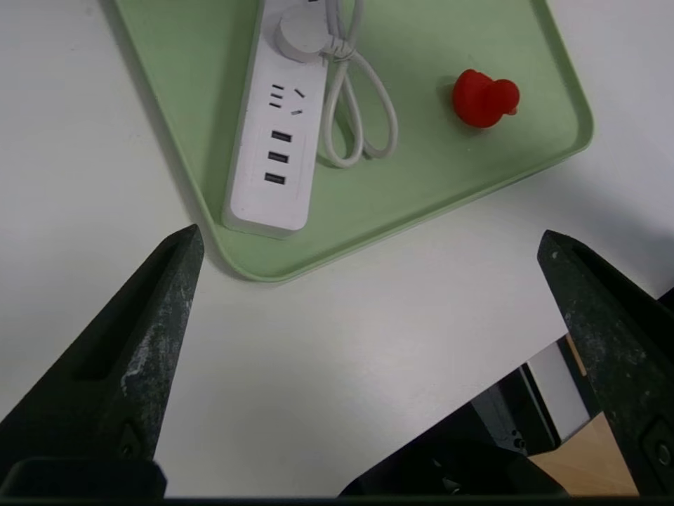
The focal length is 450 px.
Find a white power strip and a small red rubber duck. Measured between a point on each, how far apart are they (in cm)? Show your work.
White power strip: at (279, 133), depth ≈ 27.9 cm
Small red rubber duck: at (484, 99), depth ≈ 35.9 cm
Gap in the image plane ≈ 16.2 cm
Depth gap = 35.9 - 27.9 = 8.0 cm
Straight-line distance = √(gap in the image plane² + depth gap²) = √(16.2² + 8.0²) = 18.1 cm
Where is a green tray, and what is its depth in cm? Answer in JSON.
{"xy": [517, 158], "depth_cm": 39.7}
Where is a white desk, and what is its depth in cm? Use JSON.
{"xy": [12, 126], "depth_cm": 25.4}
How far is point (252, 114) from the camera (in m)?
0.274
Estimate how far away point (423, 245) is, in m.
0.349
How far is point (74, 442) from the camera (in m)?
0.064
